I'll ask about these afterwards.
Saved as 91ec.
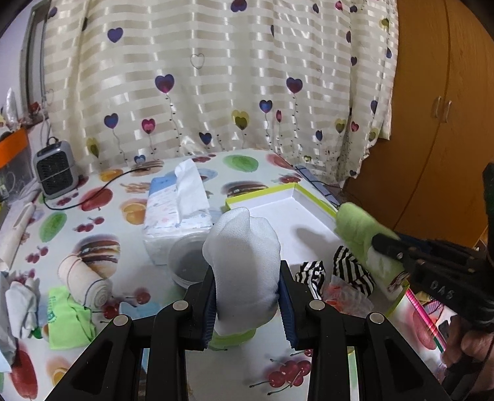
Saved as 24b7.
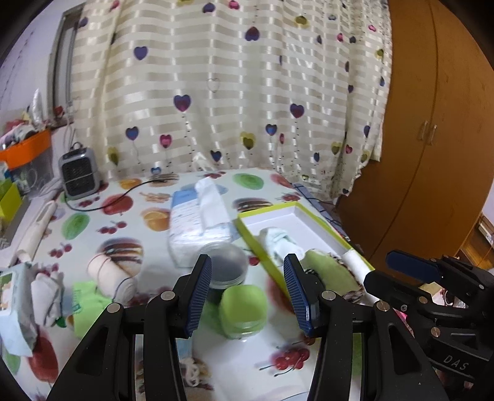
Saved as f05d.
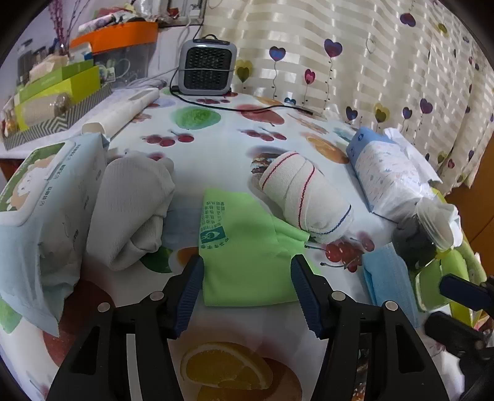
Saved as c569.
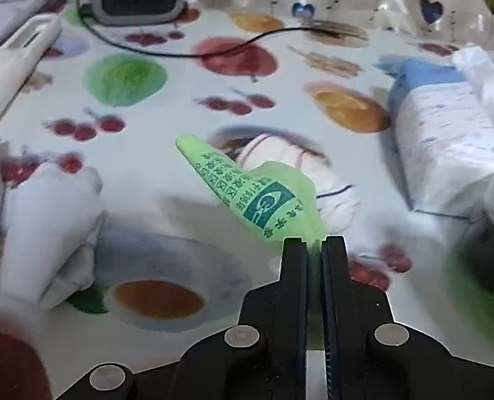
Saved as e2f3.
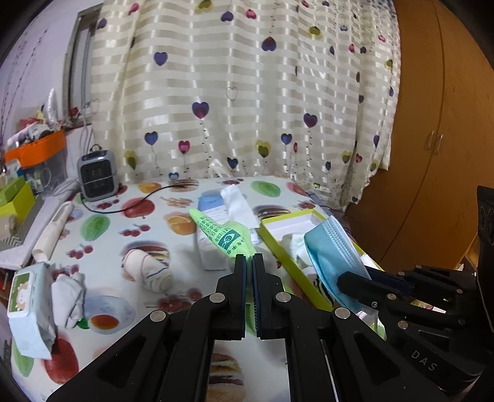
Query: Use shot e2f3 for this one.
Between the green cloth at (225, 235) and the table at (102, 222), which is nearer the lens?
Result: The green cloth is closer to the camera.
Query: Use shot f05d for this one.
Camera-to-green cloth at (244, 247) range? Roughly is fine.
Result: Approximately 13 centimetres.
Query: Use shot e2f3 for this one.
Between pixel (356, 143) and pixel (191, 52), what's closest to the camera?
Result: The nearer one is pixel (191, 52).
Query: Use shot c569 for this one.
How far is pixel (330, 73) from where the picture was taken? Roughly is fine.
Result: Around 45 centimetres.
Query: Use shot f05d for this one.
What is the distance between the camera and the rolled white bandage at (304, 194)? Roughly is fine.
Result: I'd estimate 13 centimetres.
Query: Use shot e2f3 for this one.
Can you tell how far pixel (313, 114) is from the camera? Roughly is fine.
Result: Close to 71 centimetres.
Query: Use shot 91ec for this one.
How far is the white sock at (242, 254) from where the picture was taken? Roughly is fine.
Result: The white sock at (242, 254) sits about 9 centimetres away.
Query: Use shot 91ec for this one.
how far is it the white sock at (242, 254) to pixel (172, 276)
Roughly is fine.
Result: About 12 centimetres, straight-line.
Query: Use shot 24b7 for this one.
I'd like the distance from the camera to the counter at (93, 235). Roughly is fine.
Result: Looks like 29 centimetres.
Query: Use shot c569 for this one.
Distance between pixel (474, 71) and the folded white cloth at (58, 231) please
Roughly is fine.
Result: Roughly 33 centimetres in a straight line.
